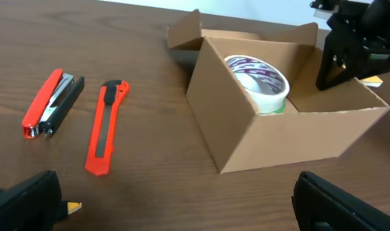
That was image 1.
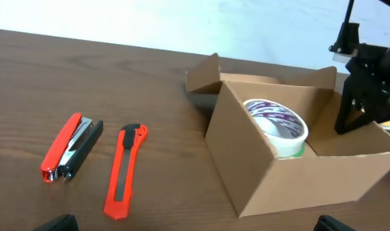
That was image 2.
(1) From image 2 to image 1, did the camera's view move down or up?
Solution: down
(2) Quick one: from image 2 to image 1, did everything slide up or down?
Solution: up
